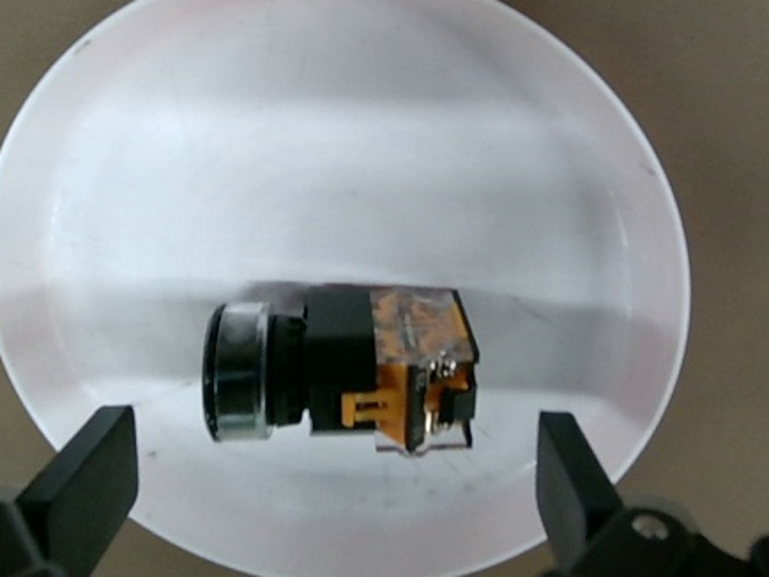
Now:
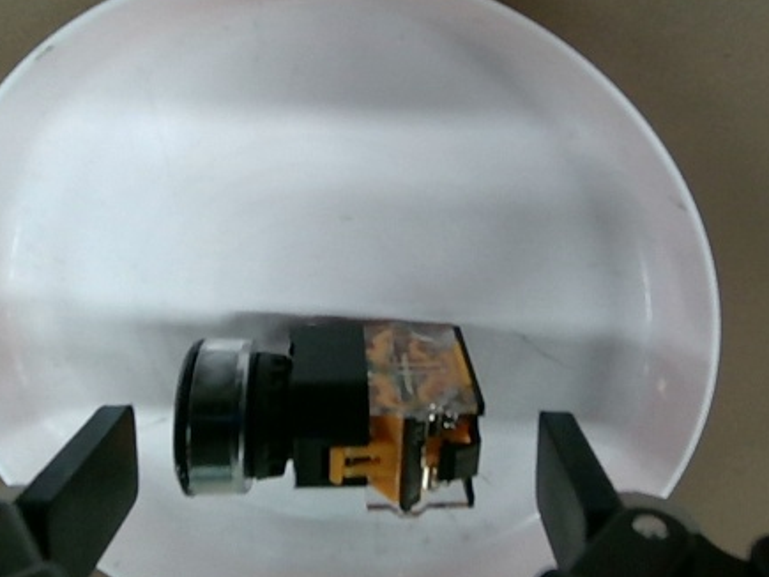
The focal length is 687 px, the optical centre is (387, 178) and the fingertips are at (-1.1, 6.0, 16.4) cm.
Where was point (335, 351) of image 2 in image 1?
[344, 314]
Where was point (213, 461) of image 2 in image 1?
[237, 409]
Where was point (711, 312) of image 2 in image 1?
[682, 274]
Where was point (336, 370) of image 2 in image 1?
[346, 329]
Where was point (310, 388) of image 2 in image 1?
[323, 342]
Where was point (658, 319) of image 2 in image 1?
[636, 280]
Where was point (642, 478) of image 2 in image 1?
[625, 425]
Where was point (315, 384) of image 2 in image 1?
[327, 339]
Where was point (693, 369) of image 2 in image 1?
[667, 325]
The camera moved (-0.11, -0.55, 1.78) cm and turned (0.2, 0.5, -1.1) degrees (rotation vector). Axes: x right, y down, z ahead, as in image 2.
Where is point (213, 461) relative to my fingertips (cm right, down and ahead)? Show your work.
Match in image 1: (237, 409)
Lens distortion: small
Without the rotation = (237, 409) rotated by (-0.2, -0.5, 1.1) degrees = (226, 409)
Parallax in y = 409 - 461 = -52 px
Pixels from centre = 409 - 178 = 231 px
Depth = (focal length * move down - pixels from centre * move ahead) / parallax = (687 * (-0.55) - 231 * 1.78) / (-52) = (-377.85 - 411.18) / (-52) = -789.03 / (-52) = 15.2 cm
Right of the camera = (x - centre x) * depth / focal length = (213 - 387) * 15.2 / 687 = -3.8 cm
Down from the camera = (y - centre y) * depth / focal length = (461 - 178) * 15.2 / 687 = 6.3 cm
Offset = (right, down, depth) - fingertips = (-3.8, 6.3, 15.2) - (-1.1, 6.0, 16.4) = (-2.7, 0.3, -1.2) cm
Would closing now pinch that exact spot? maybe
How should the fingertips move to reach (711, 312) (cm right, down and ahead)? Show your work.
Match in image 1: (682, 274)
Lens distortion: small
Without the rotation = (682, 274) rotated by (-0.2, -0.5, 1.1) degrees = (673, 282)
Parallax in x = 673 - 711 = -38 px
Pixels from centre = 673 - 387 = 286 px
Depth = (focal length * move right - pixels from centre * move ahead) / parallax = (687 * (-0.11) - 286 * 1.78) / (-38) = (-75.57 - 509.08) / (-38) = -584.65 / (-38) = 15.4 cm
Right of the camera = (x - centre x) * depth / focal length = (711 - 387) * 15.4 / 687 = 7.3 cm
Down from the camera = (y - centre y) * depth / focal length = (312 - 178) * 15.4 / 687 = 3.0 cm
Offset = (right, down, depth) - fingertips = (7.3, 3.0, 15.4) - (-1.1, 6.0, 16.4) = (8.4, -3.0, -1.0) cm
Would closing now pinch that exact spot? no
